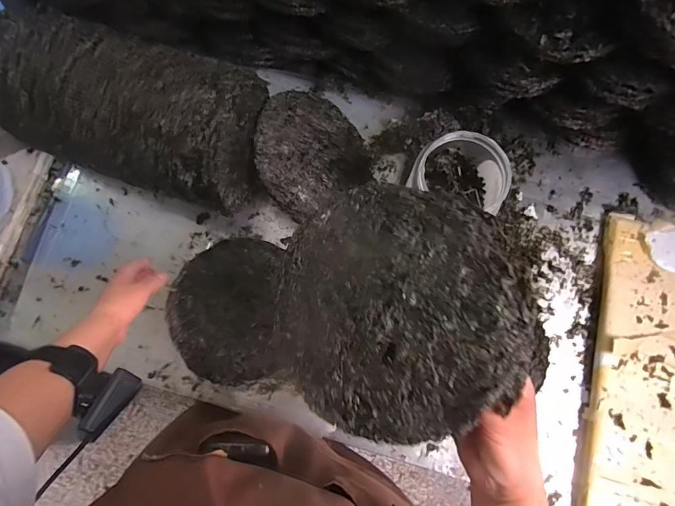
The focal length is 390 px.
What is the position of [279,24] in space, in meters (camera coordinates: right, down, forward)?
(-0.091, -0.362, 0.609)

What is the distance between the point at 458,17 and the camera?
519 mm

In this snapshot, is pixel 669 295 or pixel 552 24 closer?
pixel 552 24

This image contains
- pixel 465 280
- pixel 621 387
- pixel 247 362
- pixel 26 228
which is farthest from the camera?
pixel 26 228

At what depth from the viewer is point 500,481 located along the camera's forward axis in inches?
11.20

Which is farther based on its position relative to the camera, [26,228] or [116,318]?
[26,228]

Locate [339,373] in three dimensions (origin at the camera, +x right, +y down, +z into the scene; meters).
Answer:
(0.002, 0.097, 0.311)

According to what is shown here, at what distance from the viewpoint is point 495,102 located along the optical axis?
68.0 centimetres

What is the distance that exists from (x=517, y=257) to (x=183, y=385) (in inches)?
22.82

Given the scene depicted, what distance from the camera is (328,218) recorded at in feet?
1.063

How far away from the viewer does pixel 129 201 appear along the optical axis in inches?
26.02

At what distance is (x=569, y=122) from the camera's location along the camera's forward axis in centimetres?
63.0

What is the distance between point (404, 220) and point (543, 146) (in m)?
0.516

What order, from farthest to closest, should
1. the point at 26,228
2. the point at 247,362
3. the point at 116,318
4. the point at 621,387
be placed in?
the point at 26,228
the point at 621,387
the point at 247,362
the point at 116,318

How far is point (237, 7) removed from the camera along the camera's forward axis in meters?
0.591

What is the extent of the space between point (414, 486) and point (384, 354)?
1100 millimetres

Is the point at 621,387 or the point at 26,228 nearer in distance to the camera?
the point at 621,387

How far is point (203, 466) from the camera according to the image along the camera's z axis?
0.292 m

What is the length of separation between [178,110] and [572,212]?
2.094ft

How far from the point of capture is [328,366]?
315mm

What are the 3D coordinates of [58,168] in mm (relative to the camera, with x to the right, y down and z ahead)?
(-506, -154, 700)

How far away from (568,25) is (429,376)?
1.545 feet

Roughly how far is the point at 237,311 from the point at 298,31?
0.448 metres
